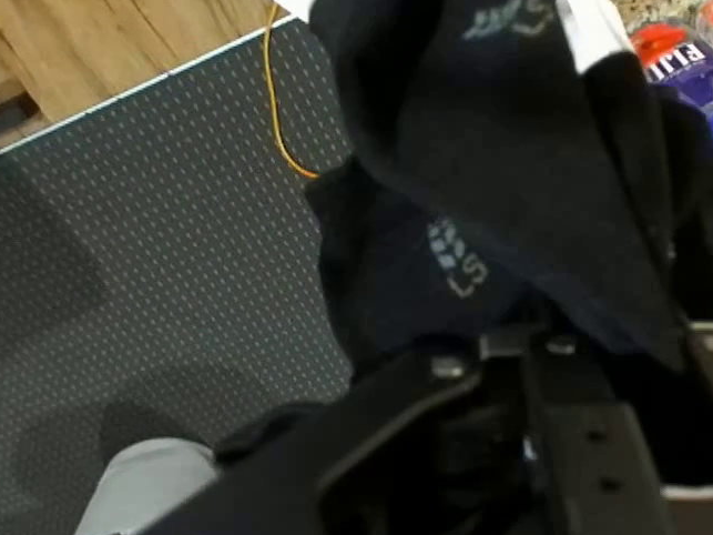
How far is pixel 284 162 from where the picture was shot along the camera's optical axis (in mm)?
1636

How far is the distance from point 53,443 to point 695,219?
82.30 inches

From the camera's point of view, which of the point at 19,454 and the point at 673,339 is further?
the point at 19,454

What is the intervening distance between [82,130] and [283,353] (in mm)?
642

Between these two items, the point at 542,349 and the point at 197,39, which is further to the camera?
the point at 197,39

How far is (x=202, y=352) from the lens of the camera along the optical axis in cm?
189.1

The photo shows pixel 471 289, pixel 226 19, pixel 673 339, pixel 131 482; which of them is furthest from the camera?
pixel 131 482

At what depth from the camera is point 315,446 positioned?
0.10 meters

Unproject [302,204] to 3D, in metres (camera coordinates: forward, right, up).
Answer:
(1.681, -0.108, 0.129)

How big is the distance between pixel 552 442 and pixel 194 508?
0.04 m

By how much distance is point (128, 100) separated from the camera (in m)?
1.58

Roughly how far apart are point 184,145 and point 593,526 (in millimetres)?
1604

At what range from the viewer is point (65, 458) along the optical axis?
2080mm

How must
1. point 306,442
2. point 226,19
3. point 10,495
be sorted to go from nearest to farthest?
1. point 306,442
2. point 226,19
3. point 10,495

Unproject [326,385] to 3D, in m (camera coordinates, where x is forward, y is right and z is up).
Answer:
(1.939, -0.066, -0.276)

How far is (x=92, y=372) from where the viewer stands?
1930mm

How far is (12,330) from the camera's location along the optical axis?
6.141ft

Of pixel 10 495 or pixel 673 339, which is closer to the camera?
pixel 673 339

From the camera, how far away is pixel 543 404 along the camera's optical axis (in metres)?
0.10

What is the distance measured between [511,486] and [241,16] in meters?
1.47

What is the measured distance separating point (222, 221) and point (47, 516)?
1005mm

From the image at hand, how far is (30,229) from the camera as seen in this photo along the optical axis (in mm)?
1734

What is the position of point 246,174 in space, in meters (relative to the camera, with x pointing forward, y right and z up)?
(1.649, -0.215, 0.185)
